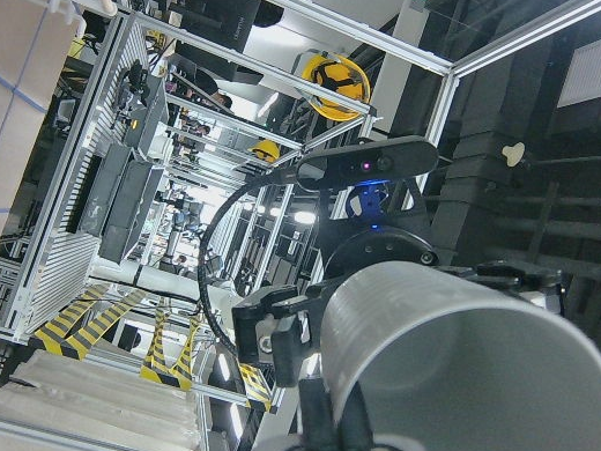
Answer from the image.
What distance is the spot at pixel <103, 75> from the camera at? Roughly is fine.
It's roughly 155 cm from the lens.
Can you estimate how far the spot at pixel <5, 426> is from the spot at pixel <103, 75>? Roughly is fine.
Around 97 cm.
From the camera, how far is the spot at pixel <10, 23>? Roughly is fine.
That's 89 cm.
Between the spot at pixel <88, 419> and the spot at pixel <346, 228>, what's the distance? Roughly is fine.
They're about 219 cm apart.
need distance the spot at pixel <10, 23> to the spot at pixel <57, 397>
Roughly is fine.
Roughly 177 cm.
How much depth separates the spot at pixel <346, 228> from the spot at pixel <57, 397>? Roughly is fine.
Estimated 188 cm.
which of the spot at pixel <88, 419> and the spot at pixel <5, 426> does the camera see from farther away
The spot at pixel <88, 419>, by depth.
